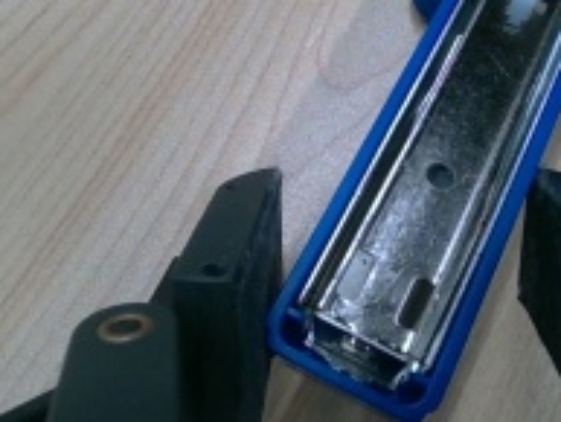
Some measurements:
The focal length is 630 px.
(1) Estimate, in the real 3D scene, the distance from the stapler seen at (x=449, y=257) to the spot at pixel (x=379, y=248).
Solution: Roughly 0.9 centimeters in a straight line.
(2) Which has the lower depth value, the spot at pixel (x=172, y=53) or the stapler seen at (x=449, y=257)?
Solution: That's the stapler seen at (x=449, y=257).
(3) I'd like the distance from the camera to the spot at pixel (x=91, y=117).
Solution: 13.8 centimeters.
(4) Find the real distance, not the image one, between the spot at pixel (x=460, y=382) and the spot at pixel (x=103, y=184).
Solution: Roughly 8.1 centimeters.
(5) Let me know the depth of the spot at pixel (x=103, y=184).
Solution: Somewhere near 13.3 centimeters.
